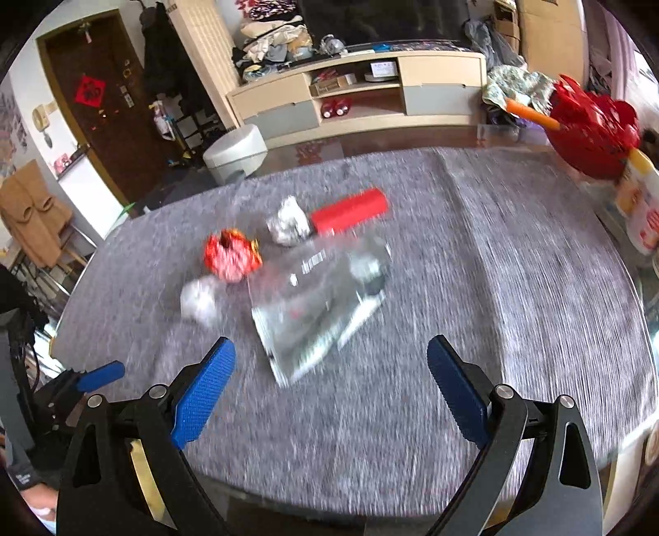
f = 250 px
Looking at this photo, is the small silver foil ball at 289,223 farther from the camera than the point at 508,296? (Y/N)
Y.
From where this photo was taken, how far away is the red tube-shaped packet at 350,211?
Roughly 9.8 in.
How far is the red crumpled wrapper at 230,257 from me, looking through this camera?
Roughly 8.9 in.
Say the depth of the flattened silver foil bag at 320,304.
Roughly 7.5 in.
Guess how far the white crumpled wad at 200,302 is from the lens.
Roughly 8.4 in.
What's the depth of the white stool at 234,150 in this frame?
Roughly 42.0 in.
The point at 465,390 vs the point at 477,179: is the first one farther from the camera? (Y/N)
N.
